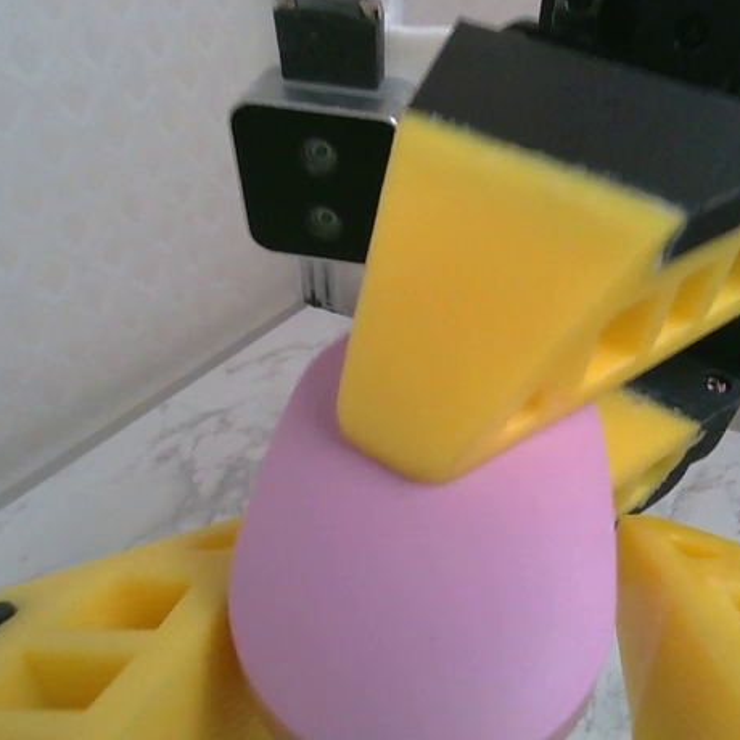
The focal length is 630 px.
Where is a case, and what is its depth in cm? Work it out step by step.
Location: (422, 581)
Edge pixels: (244, 520), (615, 615)
Size in pixels = sqrt((615 - 244)**2 + (615 - 520)**2) = 383 px
Real size ~ 3.9 cm
Depth = focal length * real size / size in pixels = 630 * 3.9 / 383 = 6.4 cm
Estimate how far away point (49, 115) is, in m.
0.508
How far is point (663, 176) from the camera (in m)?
0.066
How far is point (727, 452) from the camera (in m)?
0.615
